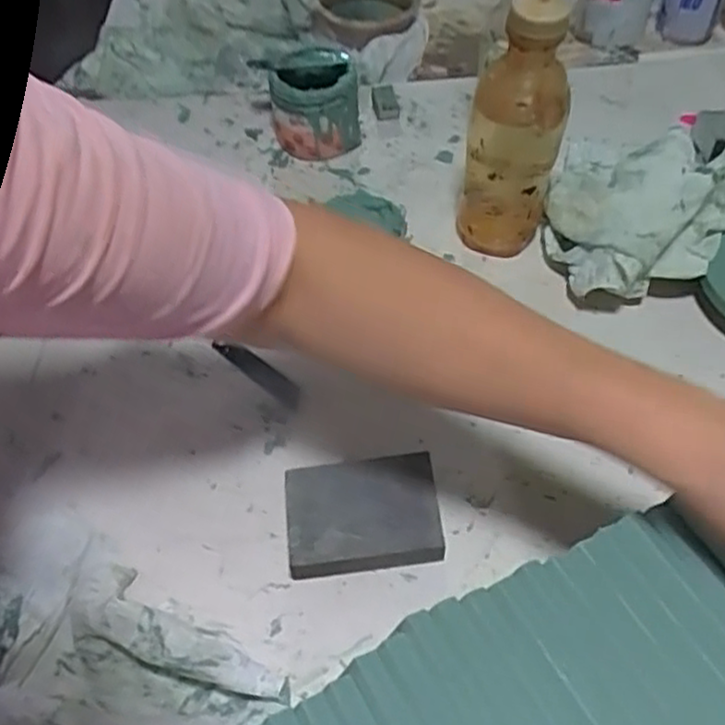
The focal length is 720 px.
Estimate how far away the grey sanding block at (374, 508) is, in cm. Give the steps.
Endpoints: (286, 526), (438, 505)
Actual size ≈ 10.1 cm
Size in pixels = √((438 - 286)² + (526 - 505)²) = 153 px
Distance from the camera = focal length · actual size / size in pixels = 720 · 10.1 / 153 = 47.5 cm
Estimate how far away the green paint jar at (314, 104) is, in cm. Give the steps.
Endpoints: (314, 46), (314, 160)
Actual size ≈ 10.8 cm
Size in pixels = 160 - 46 = 114 px
Distance from the camera = focal length · actual size / size in pixels = 720 · 10.8 / 114 = 68.2 cm
